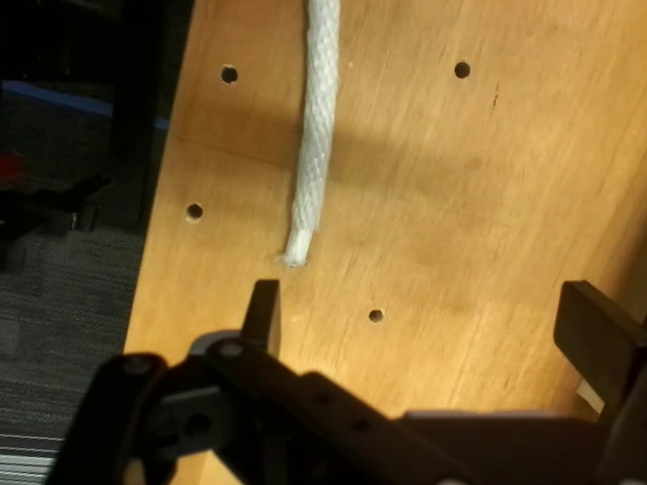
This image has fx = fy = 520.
Q1. Find the depth of point <39, 360>. In metres, please. Roughly is fine.
A1. 1.13 meters or so.

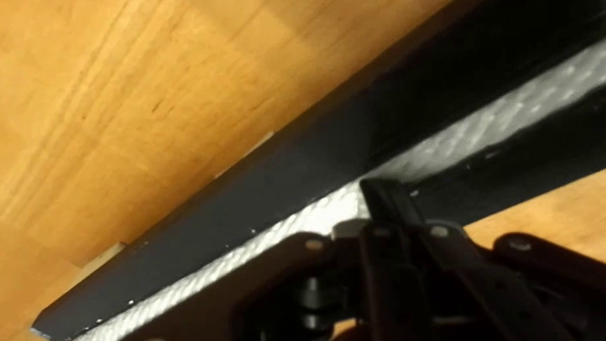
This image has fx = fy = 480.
Q2. Find the depth of point <21, 223>. In metres, please. Roughly is fine.
A2. 0.35 meters or so.

